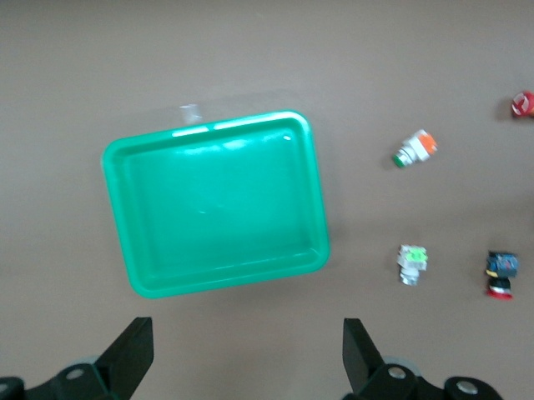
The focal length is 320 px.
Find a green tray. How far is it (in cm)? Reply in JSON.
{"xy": [213, 200], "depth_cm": 54.0}
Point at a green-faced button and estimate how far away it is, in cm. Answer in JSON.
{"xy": [412, 262], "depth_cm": 53.5}
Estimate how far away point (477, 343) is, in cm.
58.3
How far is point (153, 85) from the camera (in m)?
0.52
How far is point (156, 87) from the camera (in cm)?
51.7
